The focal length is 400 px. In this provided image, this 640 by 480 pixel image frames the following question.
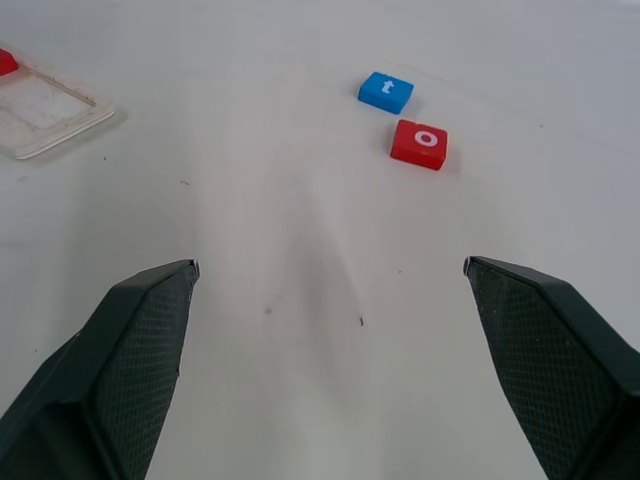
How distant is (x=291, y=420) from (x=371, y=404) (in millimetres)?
31

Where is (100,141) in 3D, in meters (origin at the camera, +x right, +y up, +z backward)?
(-0.131, 0.060, -0.239)

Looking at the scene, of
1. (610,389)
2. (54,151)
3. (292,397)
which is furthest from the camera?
(54,151)

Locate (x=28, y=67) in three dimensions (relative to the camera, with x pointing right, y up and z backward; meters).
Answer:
(-0.199, 0.120, -0.271)

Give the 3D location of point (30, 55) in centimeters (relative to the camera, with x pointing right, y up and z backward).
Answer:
(-20.5, 13.3, -28.2)

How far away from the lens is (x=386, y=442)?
139 millimetres

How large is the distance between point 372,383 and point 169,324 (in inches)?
3.87

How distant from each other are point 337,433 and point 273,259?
84mm

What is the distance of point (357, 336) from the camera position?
0.17 metres

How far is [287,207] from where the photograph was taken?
0.710 ft

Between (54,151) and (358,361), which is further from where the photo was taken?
(54,151)

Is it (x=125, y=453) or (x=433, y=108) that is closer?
(x=125, y=453)

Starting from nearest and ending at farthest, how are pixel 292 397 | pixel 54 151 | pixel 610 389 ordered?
pixel 610 389 < pixel 292 397 < pixel 54 151

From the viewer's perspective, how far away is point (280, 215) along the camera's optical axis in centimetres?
21.2

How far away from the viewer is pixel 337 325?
17.3 cm

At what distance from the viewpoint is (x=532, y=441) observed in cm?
7.5

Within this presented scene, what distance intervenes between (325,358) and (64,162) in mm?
186

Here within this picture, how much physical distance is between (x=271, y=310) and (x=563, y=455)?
0.413 ft

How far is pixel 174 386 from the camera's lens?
0.09 m

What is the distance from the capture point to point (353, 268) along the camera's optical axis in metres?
0.19

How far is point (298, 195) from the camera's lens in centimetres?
22.3

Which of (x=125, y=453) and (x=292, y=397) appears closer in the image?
(x=125, y=453)

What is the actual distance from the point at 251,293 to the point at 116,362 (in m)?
0.12
